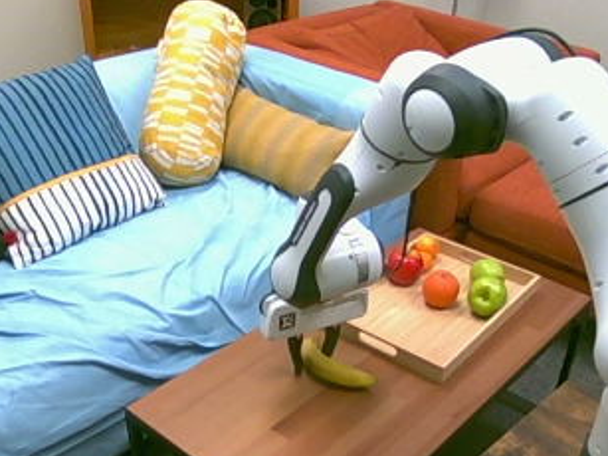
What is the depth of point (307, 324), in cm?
135.2
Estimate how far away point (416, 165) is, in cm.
101.1
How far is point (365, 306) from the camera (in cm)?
138.8
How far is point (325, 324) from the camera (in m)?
1.371
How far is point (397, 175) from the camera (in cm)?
101.9
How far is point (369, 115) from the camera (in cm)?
103.5
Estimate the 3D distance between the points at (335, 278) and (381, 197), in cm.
16.2
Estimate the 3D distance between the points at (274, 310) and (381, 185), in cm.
35.0
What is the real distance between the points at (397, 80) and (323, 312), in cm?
49.0
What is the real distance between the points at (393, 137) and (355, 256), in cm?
23.5
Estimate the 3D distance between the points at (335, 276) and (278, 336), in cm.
21.9
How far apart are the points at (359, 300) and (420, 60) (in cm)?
51.7
